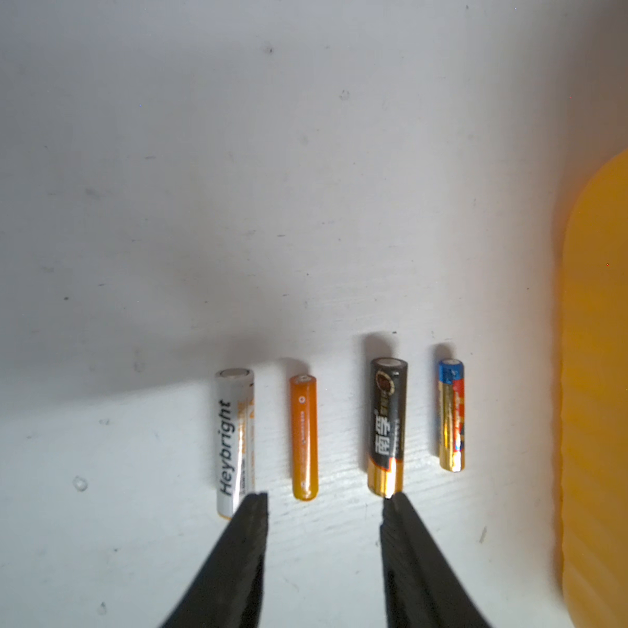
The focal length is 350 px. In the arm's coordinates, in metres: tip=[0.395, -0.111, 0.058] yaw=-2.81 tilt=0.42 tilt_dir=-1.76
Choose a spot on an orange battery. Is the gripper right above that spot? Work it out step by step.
Orange battery: pixel (302, 384)
Where the gripper would land: (307, 442)
Error right in the image ≈ -0.001 m
Error up in the image ≈ 0.021 m
Image right, in the arm's axes = (cos(yaw), sin(yaw)) = (cos(-2.81), sin(-2.81)) = (-0.946, -0.326)
Image up, in the arm's axes = (-sin(yaw), cos(yaw)) = (0.326, -0.946)
Move = error right * image right + error up * image up = -0.001 * (-0.946, -0.326) + 0.021 * (0.326, -0.946) = (0.008, -0.020) m
New position = tip + move = (0.395, -0.111) + (0.008, -0.020) = (0.403, -0.131) m
Length of the move = sqrt(0.008^2 + (-0.020)^2) = 0.022 m
Lined up (within 0.02 m)? 0.022 >= 0.02, so no
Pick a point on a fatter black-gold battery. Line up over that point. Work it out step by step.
Fatter black-gold battery: pixel (390, 369)
Where the gripper would land: (307, 442)
Error right in the image ≈ 0.030 m
Error up in the image ≈ 0.026 m
Image right, in the arm's axes = (cos(yaw), sin(yaw)) = (cos(-2.81), sin(-2.81)) = (-0.946, -0.326)
Image up, in the arm's axes = (-sin(yaw), cos(yaw)) = (0.326, -0.946)
Move = error right * image right + error up * image up = 0.030 * (-0.946, -0.326) + 0.026 * (0.326, -0.946) = (-0.020, -0.034) m
New position = tip + move = (0.395, -0.111) + (-0.020, -0.034) = (0.375, -0.145) m
Length of the move = sqrt((-0.020)^2 + (-0.034)^2) = 0.039 m
Lined up already (within 0.02 m)? 0.039 >= 0.02, so no
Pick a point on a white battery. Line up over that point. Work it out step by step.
White battery: pixel (233, 382)
Where the gripper would land: (307, 442)
Error right in the image ≈ -0.025 m
Error up in the image ≈ 0.025 m
Image right, in the arm's axes = (cos(yaw), sin(yaw)) = (cos(-2.81), sin(-2.81)) = (-0.946, -0.326)
Image up, in the arm's axes = (-sin(yaw), cos(yaw)) = (0.326, -0.946)
Move = error right * image right + error up * image up = -0.025 * (-0.946, -0.326) + 0.025 * (0.326, -0.946) = (0.032, -0.015) m
New position = tip + move = (0.395, -0.111) + (0.032, -0.015) = (0.427, -0.126) m
Length of the move = sqrt(0.032^2 + (-0.015)^2) = 0.035 m
Lined up already (within 0.02 m)? 0.035 >= 0.02, so no
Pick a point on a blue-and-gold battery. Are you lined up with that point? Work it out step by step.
Blue-and-gold battery: pixel (449, 367)
Where the gripper would land: (307, 442)
Error right in the image ≈ 0.057 m
Error up in the image ≈ 0.024 m
Image right, in the arm's axes = (cos(yaw), sin(yaw)) = (cos(-2.81), sin(-2.81)) = (-0.946, -0.326)
Image up, in the arm's axes = (-sin(yaw), cos(yaw)) = (0.326, -0.946)
Move = error right * image right + error up * image up = 0.057 * (-0.946, -0.326) + 0.024 * (0.326, -0.946) = (-0.046, -0.041) m
New position = tip + move = (0.395, -0.111) + (-0.046, -0.041) = (0.349, -0.152) m
Length of the move = sqrt((-0.046)^2 + (-0.041)^2) = 0.062 m
Lined up (within 0.02 m)? 0.062 >= 0.02, so no
